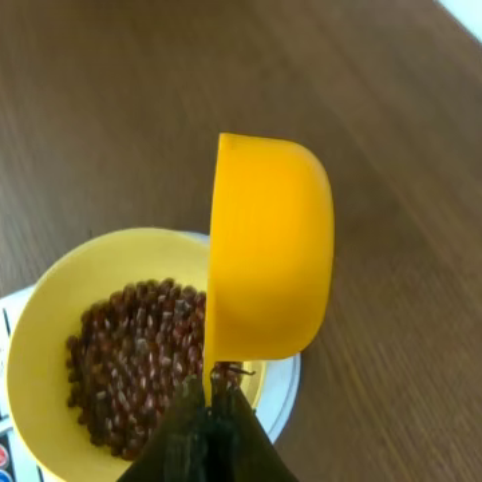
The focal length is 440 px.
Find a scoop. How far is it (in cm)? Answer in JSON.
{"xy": [273, 209], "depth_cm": 10.6}
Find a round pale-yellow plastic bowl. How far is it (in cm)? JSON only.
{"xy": [133, 255], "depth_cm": 23.4}
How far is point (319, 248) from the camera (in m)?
0.109
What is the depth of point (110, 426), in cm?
21.6
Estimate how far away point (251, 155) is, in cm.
11.3
